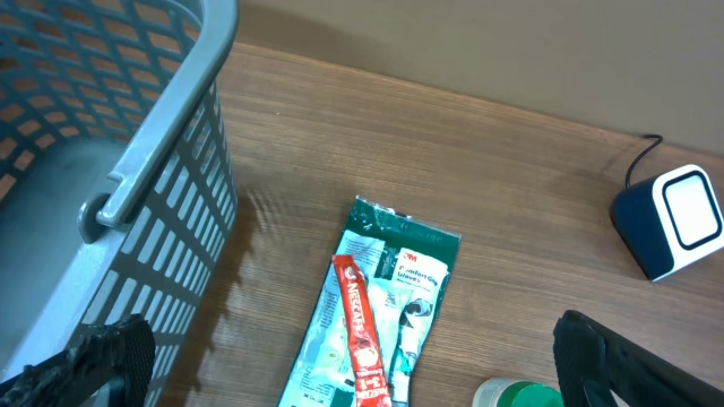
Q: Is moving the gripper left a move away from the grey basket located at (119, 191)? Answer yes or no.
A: No
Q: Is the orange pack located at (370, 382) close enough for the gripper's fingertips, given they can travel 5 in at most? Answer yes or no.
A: No
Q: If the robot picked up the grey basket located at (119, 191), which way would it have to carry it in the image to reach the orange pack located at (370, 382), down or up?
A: down
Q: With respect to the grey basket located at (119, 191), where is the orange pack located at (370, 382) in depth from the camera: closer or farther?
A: farther
